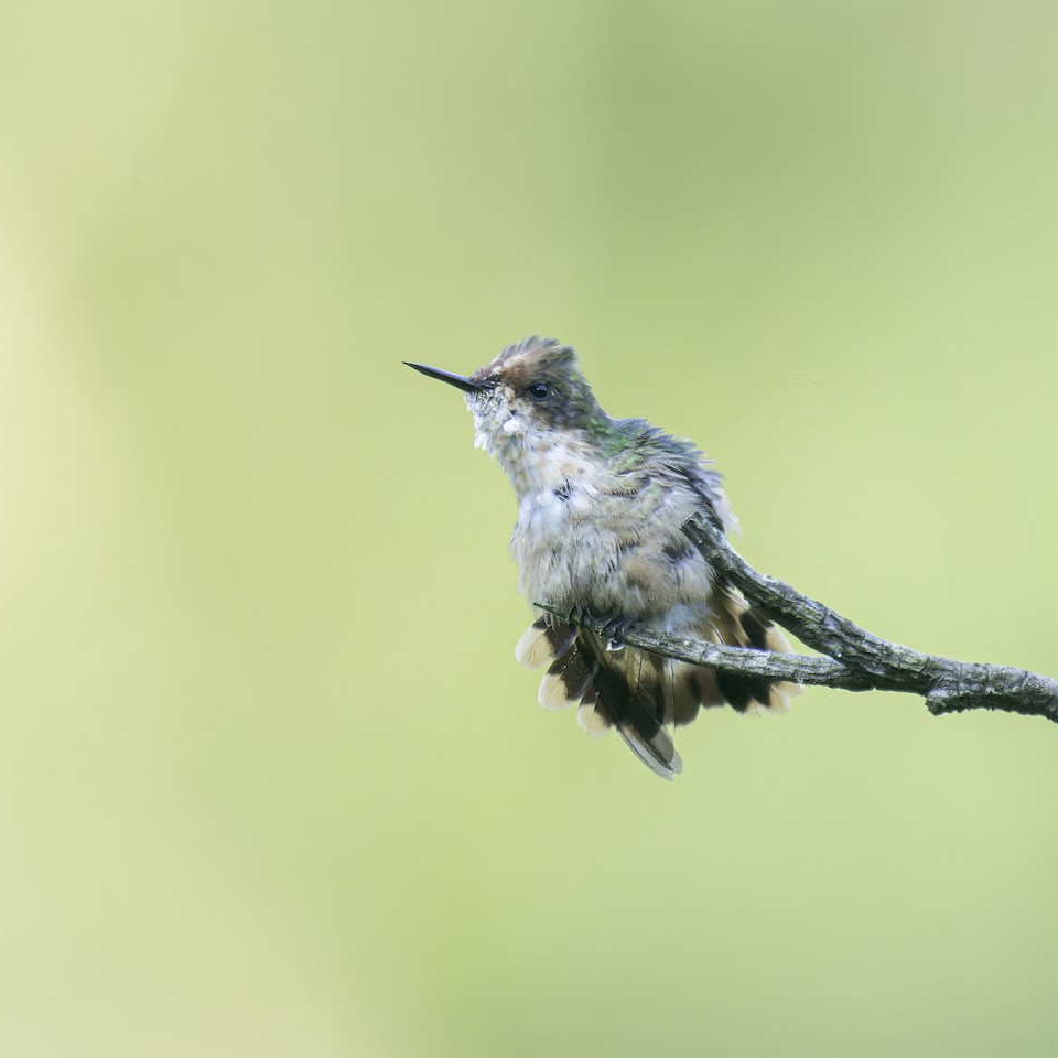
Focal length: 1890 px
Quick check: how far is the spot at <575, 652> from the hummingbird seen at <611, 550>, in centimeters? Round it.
I get 2 centimeters.

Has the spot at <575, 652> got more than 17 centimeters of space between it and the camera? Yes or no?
yes

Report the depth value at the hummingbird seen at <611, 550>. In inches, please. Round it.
Around 12 inches.

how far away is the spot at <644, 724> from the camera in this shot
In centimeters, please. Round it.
It's roughly 30 centimeters from the lens.

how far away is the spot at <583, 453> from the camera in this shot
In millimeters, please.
About 297 millimeters.

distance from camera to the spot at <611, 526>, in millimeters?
I'd say 294 millimeters.

